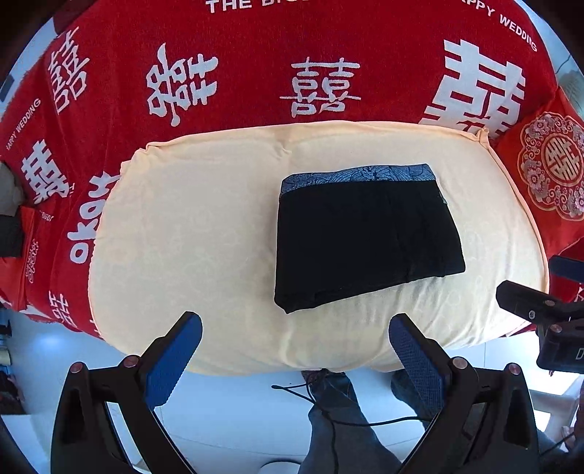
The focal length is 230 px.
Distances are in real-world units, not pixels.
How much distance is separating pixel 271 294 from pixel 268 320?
4.3 centimetres

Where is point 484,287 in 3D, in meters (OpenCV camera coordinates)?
(0.371, 0.074, 0.312)

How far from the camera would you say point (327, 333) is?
1.117 feet

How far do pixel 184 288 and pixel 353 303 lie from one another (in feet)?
0.961

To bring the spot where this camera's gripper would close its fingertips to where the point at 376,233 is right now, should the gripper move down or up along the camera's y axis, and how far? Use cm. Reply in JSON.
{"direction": "up", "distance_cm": 5.6}

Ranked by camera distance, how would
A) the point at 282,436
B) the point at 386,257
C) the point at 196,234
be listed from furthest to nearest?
1. the point at 282,436
2. the point at 196,234
3. the point at 386,257

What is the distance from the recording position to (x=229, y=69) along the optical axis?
0.349 meters

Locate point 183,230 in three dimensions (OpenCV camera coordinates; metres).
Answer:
(-0.215, -0.036, 0.401)

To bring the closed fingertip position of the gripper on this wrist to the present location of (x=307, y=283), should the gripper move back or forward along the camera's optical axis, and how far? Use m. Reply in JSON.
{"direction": "forward", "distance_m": 0.174}

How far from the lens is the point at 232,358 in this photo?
0.353 meters

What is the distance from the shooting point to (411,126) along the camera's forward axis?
0.445m

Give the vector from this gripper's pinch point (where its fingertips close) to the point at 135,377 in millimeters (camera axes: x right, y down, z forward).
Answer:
(-56, 12, -74)

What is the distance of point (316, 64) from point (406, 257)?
41.0 centimetres

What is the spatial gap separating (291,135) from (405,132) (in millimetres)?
282

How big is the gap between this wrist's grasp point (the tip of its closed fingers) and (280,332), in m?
0.242

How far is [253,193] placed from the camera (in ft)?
1.395

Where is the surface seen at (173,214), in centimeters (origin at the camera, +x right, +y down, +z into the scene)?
(-24.7, -7.1, 41.3)

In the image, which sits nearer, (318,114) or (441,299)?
(441,299)

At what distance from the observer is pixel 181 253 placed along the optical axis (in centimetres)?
38.7

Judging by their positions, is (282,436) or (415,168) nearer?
(415,168)

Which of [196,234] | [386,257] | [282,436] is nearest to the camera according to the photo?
[386,257]

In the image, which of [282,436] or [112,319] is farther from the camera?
[282,436]

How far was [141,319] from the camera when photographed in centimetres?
35.6

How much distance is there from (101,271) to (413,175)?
67.2cm

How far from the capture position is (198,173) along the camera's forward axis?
17.56 inches

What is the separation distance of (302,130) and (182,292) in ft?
1.357

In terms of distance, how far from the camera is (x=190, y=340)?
0.316 ft
